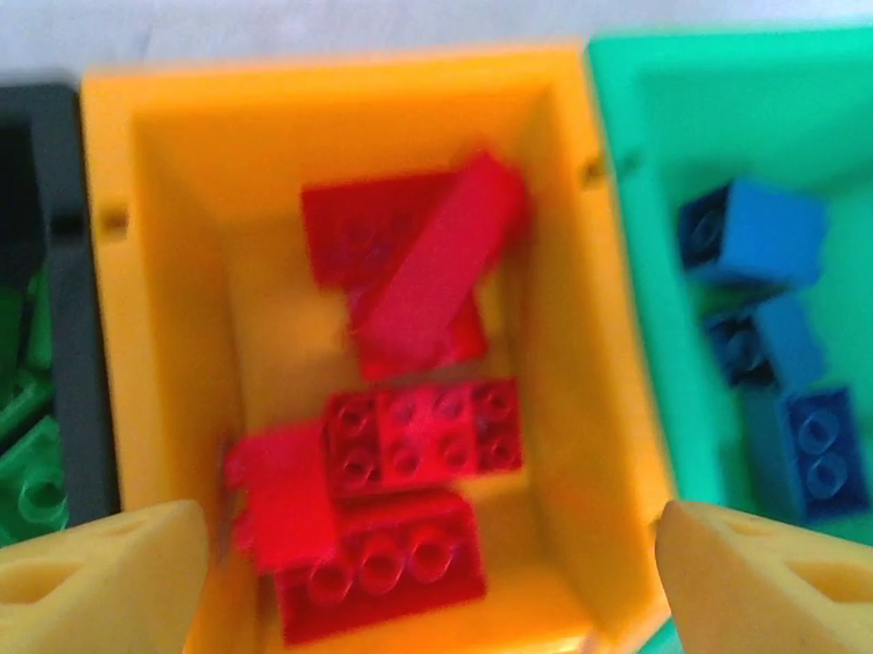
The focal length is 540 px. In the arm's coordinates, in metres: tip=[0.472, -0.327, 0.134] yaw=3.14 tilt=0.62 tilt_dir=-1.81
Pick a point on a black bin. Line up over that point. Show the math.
Black bin: pixel (62, 273)
Where the gripper would land: (389, 475)
Gap right in the image ≈ -0.075 m
Gap up in the image ≈ 0.050 m
Image right, in the arm's axes = (cos(yaw), sin(yaw)) = (cos(3.14), sin(3.14)) = (-1.000, 0.002)
Image up, in the arm's axes = (-sin(yaw), cos(yaw)) = (-0.002, -1.000)
Move = gap right × image right + gap up × image up = -0.075 × (-1.000, 0.002) + 0.050 × (-0.002, -1.000) = (0.075, -0.050) m
Goal = tip + move = (0.472, -0.327) + (0.075, -0.050) = (0.547, -0.377) m
Distance to move = √(0.075² + (-0.050)²) = 0.090 m
Lined up before the move (within 0.02 m)? 0.090 ≥ 0.02, so no
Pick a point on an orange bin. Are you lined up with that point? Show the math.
Orange bin: pixel (150, 273)
Where the gripper would land: (389, 475)
Gap right in the image ≈ -0.058 m
Gap up in the image ≈ 0.051 m
Image right, in the arm's axes = (cos(yaw), sin(yaw)) = (cos(3.14), sin(3.14)) = (-1.000, 0.002)
Image up, in the arm's axes = (-sin(yaw), cos(yaw)) = (-0.002, -1.000)
Move = gap right × image right + gap up × image up = -0.058 × (-1.000, 0.002) + 0.051 × (-0.002, -1.000) = (0.058, -0.051) m
Goal = tip + move = (0.472, -0.327) + (0.058, -0.051) = (0.530, -0.378) m
Distance to move = √(0.058² + (-0.051)²) = 0.077 m
Lined up (within 0.02 m)? 0.077 ≥ 0.02, so no
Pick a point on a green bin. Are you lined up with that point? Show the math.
Green bin: pixel (640, 164)
Where the gripper would land: (389, 475)
Gap right in the image ≈ 0.057 m
Gap up in the image ≈ 0.081 m
Image right, in the arm's axes = (cos(yaw), sin(yaw)) = (cos(3.14), sin(3.14)) = (-1.000, 0.002)
Image up, in the arm's axes = (-sin(yaw), cos(yaw)) = (-0.002, -1.000)
Move = gap right × image right + gap up × image up = 0.057 × (-1.000, 0.002) + 0.081 × (-0.002, -1.000) = (-0.057, -0.081) m
Goal = tip + move = (0.472, -0.327) + (-0.057, -0.081) = (0.415, -0.408) m
Distance to move = √((-0.057)² + (-0.081)²) = 0.099 m
Lined up (within 0.02 m)? 0.099 ≥ 0.02, so no
